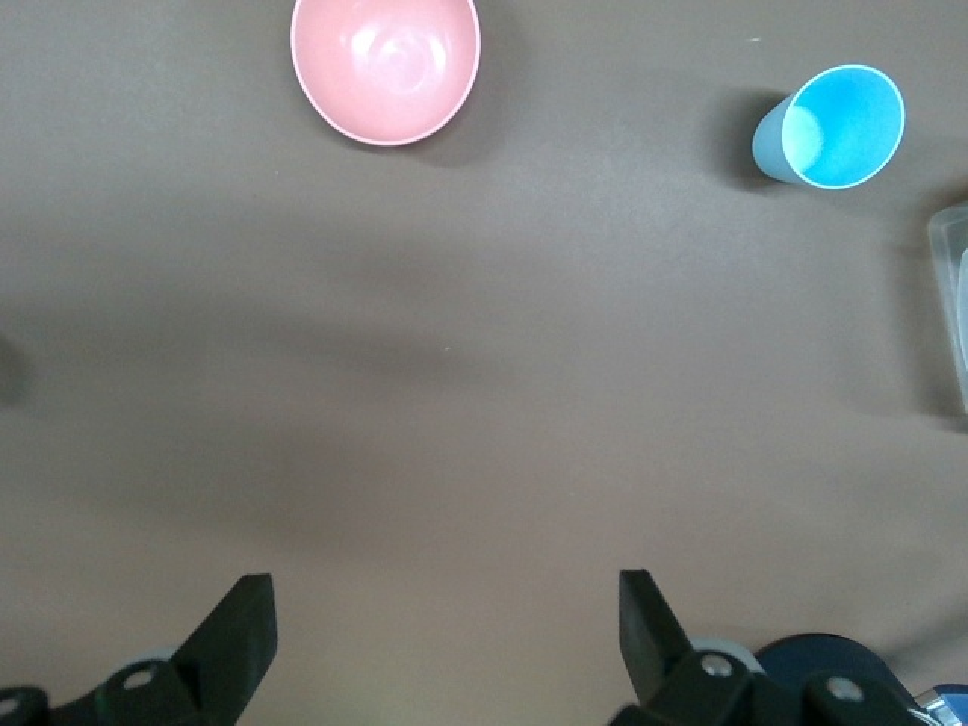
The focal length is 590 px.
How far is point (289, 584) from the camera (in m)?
0.586
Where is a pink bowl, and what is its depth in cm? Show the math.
Pixel: (386, 68)
Edge pixels: (297, 73), (477, 73)
Apparent size = 477 - 297 = 180 px
Physical size ≈ 12.9 cm
Distance from the camera = focal length · physical size / apparent size = 590 · 12.9 / 180 = 42.3 cm
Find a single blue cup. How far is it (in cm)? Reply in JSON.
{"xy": [831, 127], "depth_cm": 43.9}
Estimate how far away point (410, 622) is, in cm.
58.8
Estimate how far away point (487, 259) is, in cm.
49.1
